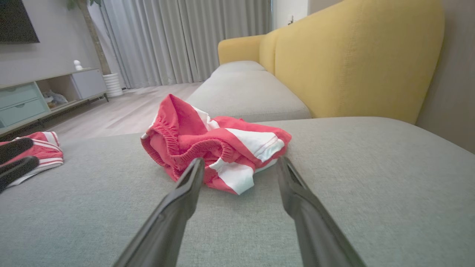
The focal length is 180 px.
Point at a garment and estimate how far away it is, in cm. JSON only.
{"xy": [239, 147], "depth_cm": 22.7}
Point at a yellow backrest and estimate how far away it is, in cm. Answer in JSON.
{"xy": [357, 52], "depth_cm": 50.8}
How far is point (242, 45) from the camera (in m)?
2.651
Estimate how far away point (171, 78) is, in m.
3.585
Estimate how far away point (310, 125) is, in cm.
42.6
